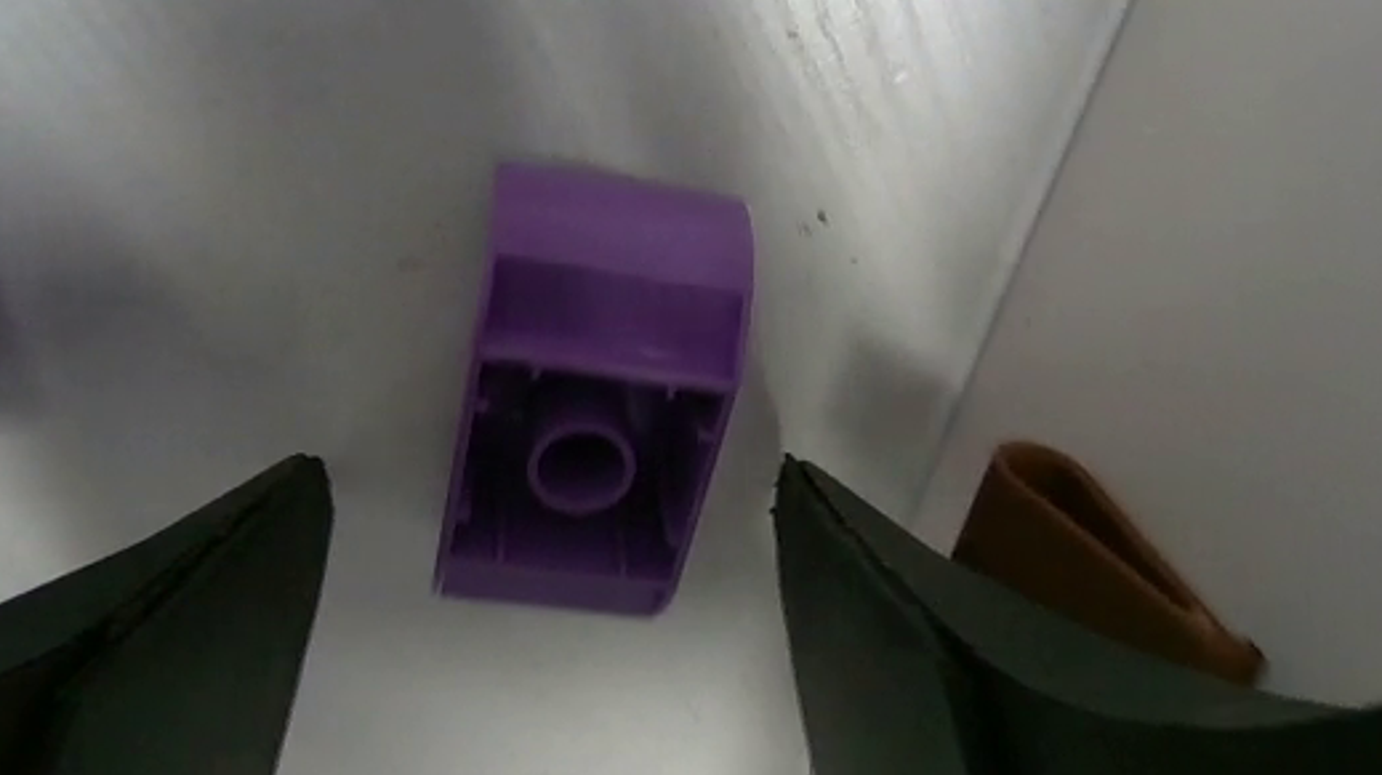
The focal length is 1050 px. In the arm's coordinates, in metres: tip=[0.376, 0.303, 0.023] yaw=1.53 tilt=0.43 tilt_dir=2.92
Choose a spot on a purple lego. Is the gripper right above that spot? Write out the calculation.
Purple lego: pixel (608, 355)
Spot straight below the gripper: (550, 480)
Offset right in the image ~ 0.006 m
Offset up in the image ~ 0.029 m
Image right, in the arm's axes = (cos(yaw), sin(yaw)) = (cos(1.53), sin(1.53)) = (0.041, 0.999)
Image up, in the arm's axes = (-sin(yaw), cos(yaw)) = (-0.999, 0.041)
Move = offset right * image right + offset up * image up = 0.006 * (0.041, 0.999) + 0.029 * (-0.999, 0.041) = (-0.029, 0.007) m
Goal = tip + move = (0.376, 0.303) + (-0.029, 0.007) = (0.347, 0.310) m
Distance to move = sqrt((-0.029)**2 + 0.007**2) = 0.030 m
Lined up (within 0.02 m)? 0.030 >= 0.02, so no
